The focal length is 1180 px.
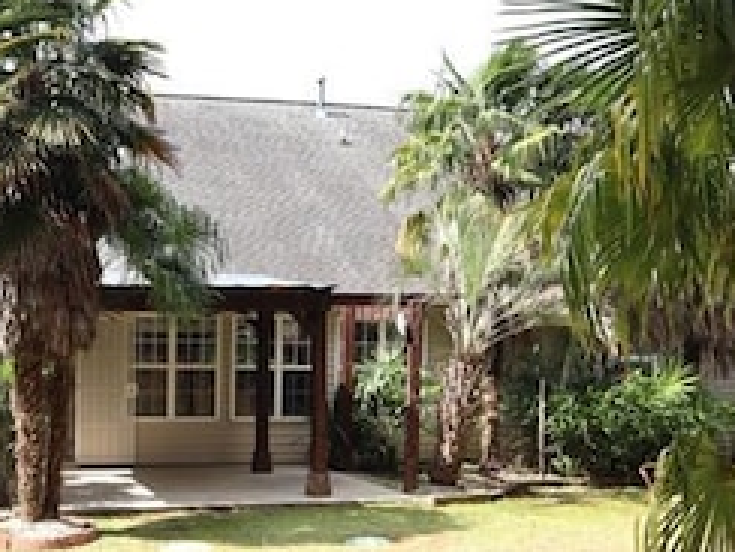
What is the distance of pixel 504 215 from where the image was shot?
52.7 ft

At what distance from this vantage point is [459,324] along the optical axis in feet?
53.3

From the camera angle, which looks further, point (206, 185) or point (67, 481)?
point (206, 185)

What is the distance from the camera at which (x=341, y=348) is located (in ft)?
63.6

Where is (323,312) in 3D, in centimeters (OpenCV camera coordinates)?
(-59, 48, 1568)

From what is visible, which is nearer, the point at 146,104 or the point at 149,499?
the point at 146,104

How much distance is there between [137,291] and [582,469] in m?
7.22

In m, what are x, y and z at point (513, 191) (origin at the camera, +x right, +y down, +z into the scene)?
(1.90, -1.10, 16.80)

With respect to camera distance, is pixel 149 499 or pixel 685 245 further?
pixel 149 499

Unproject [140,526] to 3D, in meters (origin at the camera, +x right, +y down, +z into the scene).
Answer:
(-2.58, 2.85, 13.13)

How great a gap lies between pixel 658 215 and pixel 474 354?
34.1 ft

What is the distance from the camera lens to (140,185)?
42.9ft

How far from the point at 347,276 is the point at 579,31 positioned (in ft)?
39.7

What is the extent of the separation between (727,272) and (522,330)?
10130 millimetres

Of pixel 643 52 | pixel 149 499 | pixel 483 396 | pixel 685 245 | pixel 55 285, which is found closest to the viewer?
pixel 643 52

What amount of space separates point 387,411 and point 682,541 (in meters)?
12.9

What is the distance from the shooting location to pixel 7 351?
11.8 meters

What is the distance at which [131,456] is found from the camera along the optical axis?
17614 millimetres

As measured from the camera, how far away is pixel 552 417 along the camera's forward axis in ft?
58.5

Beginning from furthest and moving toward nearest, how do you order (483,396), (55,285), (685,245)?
(483,396) > (55,285) > (685,245)

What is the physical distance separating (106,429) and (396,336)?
5000 millimetres

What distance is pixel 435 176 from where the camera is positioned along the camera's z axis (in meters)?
17.2

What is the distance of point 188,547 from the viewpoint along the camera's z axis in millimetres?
12063
